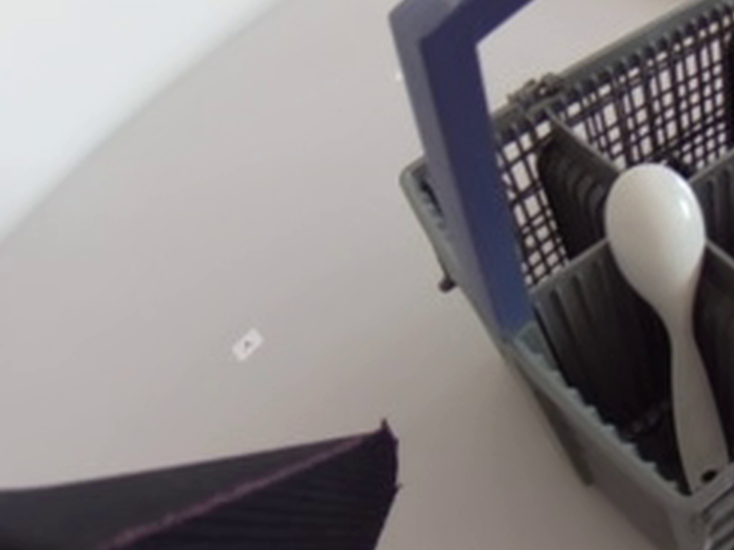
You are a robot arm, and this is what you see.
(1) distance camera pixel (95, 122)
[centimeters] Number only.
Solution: 66
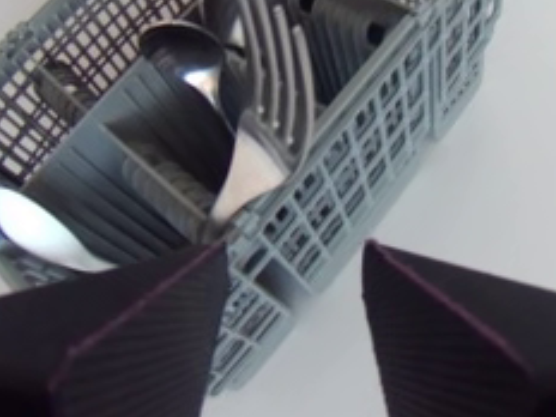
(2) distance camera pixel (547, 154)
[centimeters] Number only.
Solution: 26
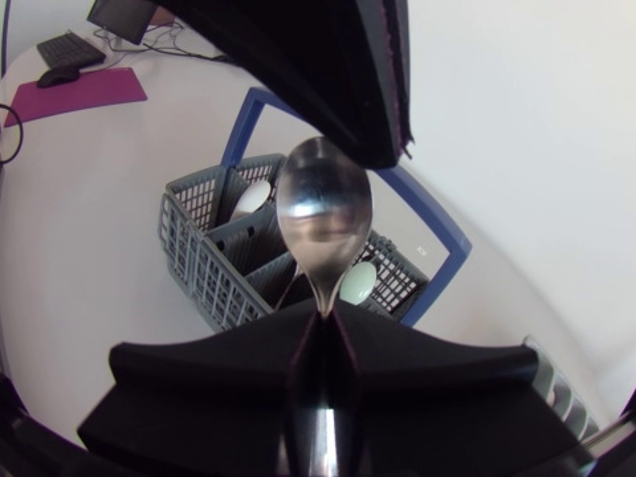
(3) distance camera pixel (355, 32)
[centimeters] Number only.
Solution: 4
